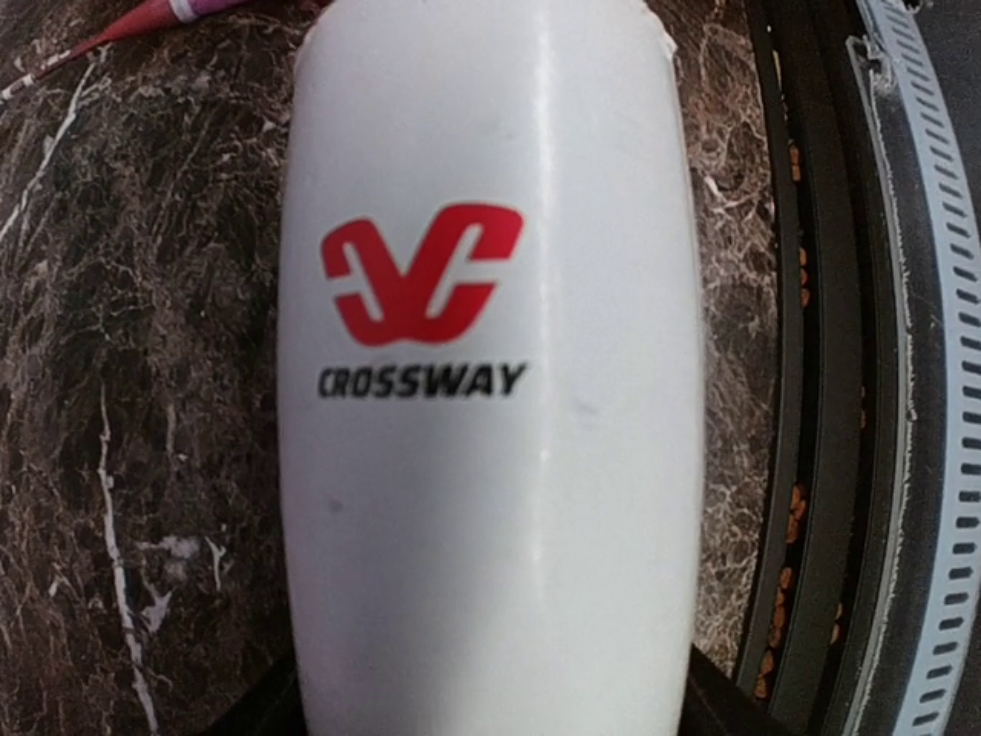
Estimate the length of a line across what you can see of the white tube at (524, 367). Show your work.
Physical size ≈ 5.7 cm
Opposite edges: (279, 367), (701, 367)
Size in pixels = 701 - 279 = 422 px
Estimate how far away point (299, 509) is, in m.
0.064
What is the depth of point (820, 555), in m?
0.150
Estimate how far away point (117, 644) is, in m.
0.148
